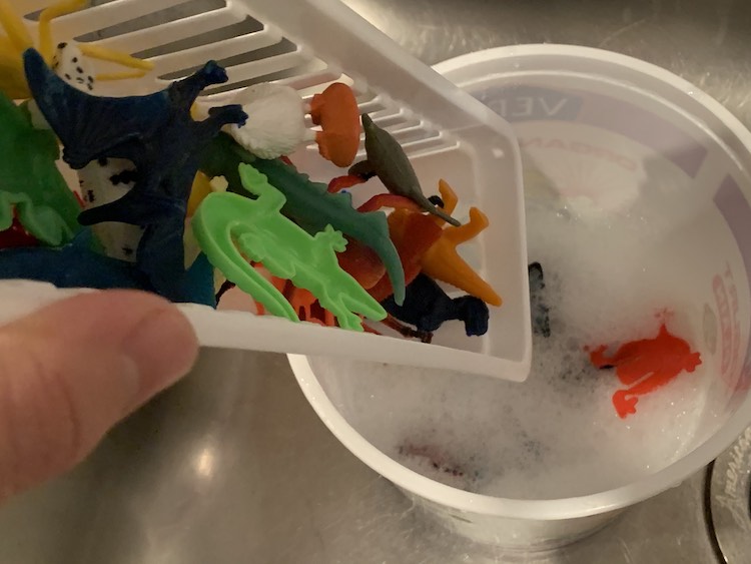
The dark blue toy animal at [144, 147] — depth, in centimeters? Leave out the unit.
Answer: 21.8
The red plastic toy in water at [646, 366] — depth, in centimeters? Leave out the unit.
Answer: 33.7
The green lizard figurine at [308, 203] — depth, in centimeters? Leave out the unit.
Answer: 24.8
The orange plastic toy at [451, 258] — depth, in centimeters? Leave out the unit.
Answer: 28.7
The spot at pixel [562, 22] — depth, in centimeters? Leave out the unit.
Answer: 36.8
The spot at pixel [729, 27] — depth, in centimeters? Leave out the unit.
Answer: 35.8
